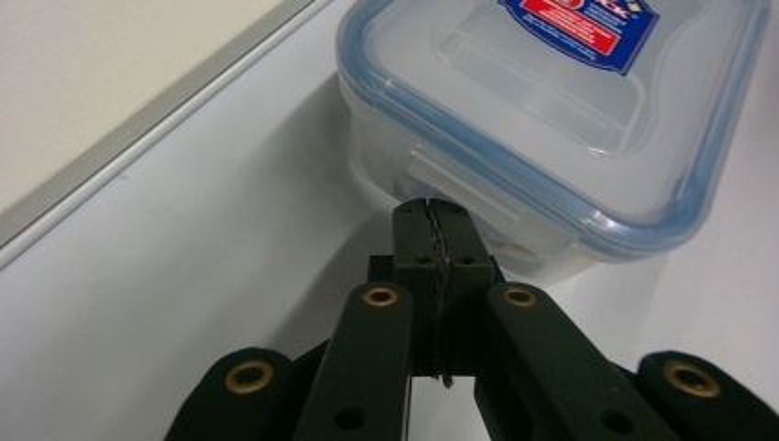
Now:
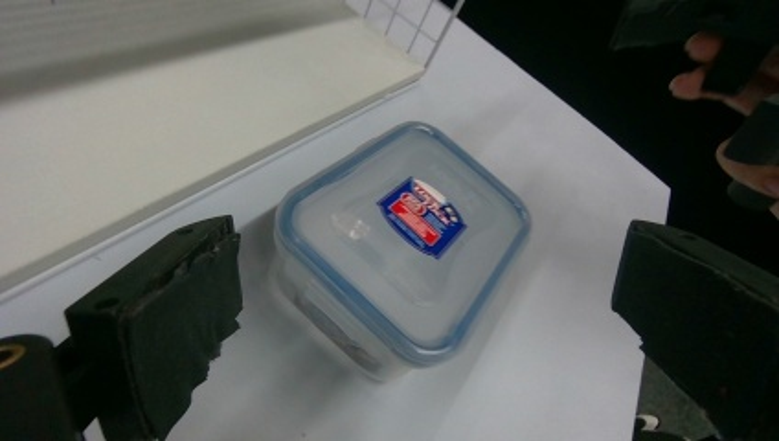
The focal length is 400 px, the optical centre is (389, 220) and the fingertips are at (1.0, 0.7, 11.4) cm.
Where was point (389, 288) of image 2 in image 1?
[552, 134]
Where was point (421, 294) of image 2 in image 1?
[608, 137]
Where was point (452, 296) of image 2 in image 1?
[664, 134]
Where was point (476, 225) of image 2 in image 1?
[675, 11]
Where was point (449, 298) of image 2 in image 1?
[659, 138]
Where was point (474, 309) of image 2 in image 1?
[708, 149]
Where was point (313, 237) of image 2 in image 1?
[405, 73]
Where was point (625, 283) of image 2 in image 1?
out of view
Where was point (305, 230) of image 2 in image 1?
[390, 64]
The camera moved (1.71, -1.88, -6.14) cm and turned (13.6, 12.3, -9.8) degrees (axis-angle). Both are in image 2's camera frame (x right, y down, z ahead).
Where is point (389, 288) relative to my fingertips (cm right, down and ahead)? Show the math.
Match in image 1: (552, 134)
Lens distortion: small
Without the rotation = (552, 134) rotated by (-13.6, -12.3, 9.8) degrees = (460, 252)
Disparity in x = 460 − 389 = 71 px
Pixels from centre = 460 − 389 = 71 px
Depth = (focal length × move right − pixels from centre × move ahead) ÷ disparity = (400 × 1.71 − 71 × (-6.14)) ÷ 71 = (684 − (-435.94)) ÷ 71 = 1119.94 ÷ 71 = 15.8 cm
Right of the camera = (x − centre x) × depth ÷ focal length = (389 − 389) × 15.8 ÷ 400 = 0.0 cm
Down from the camera = (y − centre y) × depth ÷ focal length = (288 − 220) × 15.8 ÷ 400 = 2.7 cm
From the fingertips = (right, down, depth) − fingertips = (0.0, 2.7, 15.8) − (1.0, 0.7, 11.4) = (-1.0, 2.0, 4.4) cm
If I closed now, would that point be between the fingertips? no
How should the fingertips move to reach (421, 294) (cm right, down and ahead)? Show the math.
Match in image 1: (608, 137)
Lens distortion: small
Without the rotation = (608, 137) rotated by (-13.6, -12.3, 9.8) degrees = (507, 264)
Disparity in x = 507 − 421 = 86 px
Pixels from centre = 507 − 389 = 118 px
Depth = (focal length × move right − pixels from centre × move ahead) ÷ disparity = (400 × 1.71 − 118 × (-6.14)) ÷ 86 = (684 − (-724.52)) ÷ 86 = 1408.52 ÷ 86 = 16.4 cm
Right of the camera = (x − centre x) × depth ÷ focal length = (421 − 389) × 16.4 ÷ 400 = 1.3 cm
Down from the camera = (y − centre y) × depth ÷ focal length = (294 − 220) × 16.4 ÷ 400 = 3.0 cm
From the fingertips = (right, down, depth) − fingertips = (1.3, 3.0, 16.4) − (1.0, 0.7, 11.4) = (0.3, 2.3, 5.0) cm
If I closed now, would that point be between the fingertips? no
